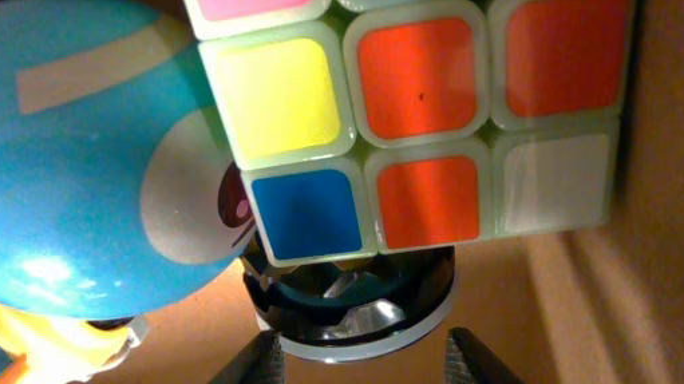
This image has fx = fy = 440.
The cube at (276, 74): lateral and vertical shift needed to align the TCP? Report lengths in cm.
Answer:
Left by 1.2 cm, up by 6.1 cm.
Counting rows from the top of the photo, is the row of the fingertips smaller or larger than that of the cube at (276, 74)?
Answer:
Larger.
